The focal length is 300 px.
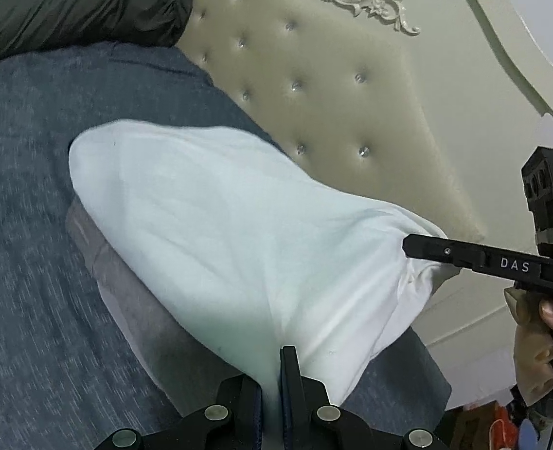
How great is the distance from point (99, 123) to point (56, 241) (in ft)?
0.857

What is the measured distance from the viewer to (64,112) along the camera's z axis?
0.433 metres

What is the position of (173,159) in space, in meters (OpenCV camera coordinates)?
(-0.091, -0.061, 0.256)

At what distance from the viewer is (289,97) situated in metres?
0.578

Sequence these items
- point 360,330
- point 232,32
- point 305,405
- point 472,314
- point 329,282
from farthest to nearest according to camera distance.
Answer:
point 232,32
point 472,314
point 329,282
point 360,330
point 305,405

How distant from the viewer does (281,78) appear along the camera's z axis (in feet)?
1.885

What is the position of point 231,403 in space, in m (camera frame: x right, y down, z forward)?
(-0.014, 0.056, 0.083)

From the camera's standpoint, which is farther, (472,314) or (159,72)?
(159,72)

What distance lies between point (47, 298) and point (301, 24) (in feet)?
2.053

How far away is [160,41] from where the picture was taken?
679mm

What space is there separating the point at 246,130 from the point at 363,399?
1.791 ft

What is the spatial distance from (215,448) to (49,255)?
1.153 feet

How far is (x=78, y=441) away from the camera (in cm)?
18.8

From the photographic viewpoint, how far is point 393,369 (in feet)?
1.372

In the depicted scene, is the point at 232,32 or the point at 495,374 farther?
the point at 232,32

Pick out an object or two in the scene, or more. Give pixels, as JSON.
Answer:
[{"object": "white garment", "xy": [221, 234]}]

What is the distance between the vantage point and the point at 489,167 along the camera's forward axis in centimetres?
39.0

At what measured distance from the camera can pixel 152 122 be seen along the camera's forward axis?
0.520 metres
